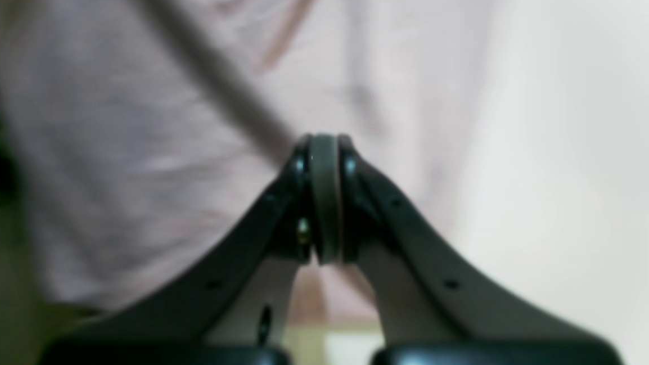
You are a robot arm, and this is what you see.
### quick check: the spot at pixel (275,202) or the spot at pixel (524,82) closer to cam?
spot at pixel (275,202)

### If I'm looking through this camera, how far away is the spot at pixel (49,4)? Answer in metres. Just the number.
0.21

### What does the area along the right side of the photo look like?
It is a plain, whitish, out-of-focus surface.

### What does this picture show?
A blurry close-up of pale, greyish-pink crumpled fabric behind the dark jaws of a gripper.

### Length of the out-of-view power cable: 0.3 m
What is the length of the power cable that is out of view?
0.3 m

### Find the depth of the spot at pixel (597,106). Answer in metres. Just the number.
0.20

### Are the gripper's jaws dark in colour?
Yes, they are dark.

